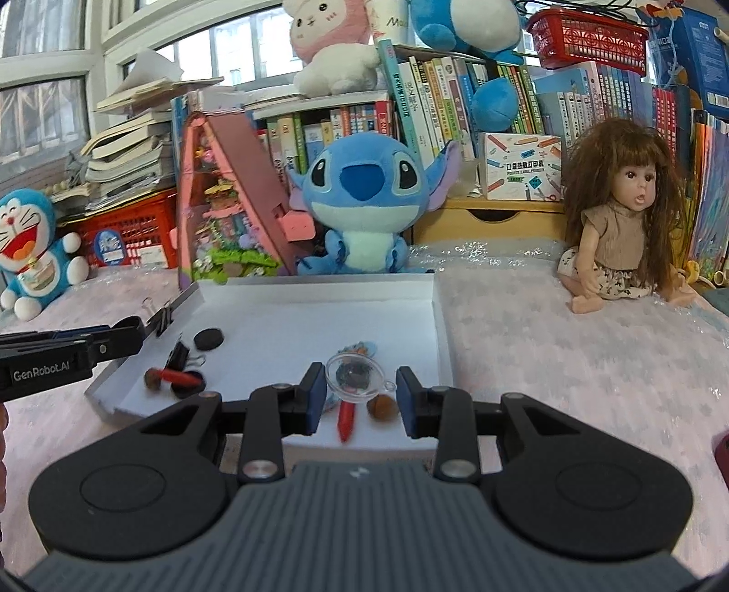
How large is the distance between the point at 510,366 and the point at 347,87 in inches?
16.72

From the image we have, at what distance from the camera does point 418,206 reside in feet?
1.246

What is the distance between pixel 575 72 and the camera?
35.7 cm

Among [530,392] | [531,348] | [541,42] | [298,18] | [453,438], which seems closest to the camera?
[453,438]

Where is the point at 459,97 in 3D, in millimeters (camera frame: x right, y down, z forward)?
(151, -293, 441)

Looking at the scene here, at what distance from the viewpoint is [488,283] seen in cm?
40.7

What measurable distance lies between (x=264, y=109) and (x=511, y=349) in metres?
0.461

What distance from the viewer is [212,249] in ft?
1.403

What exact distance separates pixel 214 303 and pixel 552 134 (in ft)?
1.788

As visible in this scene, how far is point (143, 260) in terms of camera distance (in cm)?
53.7

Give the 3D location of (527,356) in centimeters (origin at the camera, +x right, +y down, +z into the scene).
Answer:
(15.4, 6.1, 28.0)

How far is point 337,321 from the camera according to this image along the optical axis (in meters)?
0.355

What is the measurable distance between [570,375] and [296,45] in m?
0.638

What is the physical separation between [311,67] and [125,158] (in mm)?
351

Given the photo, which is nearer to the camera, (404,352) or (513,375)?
(513,375)

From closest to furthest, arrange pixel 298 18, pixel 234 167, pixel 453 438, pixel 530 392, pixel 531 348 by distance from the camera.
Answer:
pixel 453 438 → pixel 530 392 → pixel 531 348 → pixel 234 167 → pixel 298 18

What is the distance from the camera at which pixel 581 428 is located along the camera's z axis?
63mm

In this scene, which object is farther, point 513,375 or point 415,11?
point 415,11

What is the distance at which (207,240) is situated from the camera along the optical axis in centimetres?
43.0

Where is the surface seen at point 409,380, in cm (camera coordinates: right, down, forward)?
(1.7, 3.1, 11.3)

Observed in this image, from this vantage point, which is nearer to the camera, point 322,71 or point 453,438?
point 453,438

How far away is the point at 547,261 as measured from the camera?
1.408 ft

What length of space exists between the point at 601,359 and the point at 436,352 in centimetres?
16.4
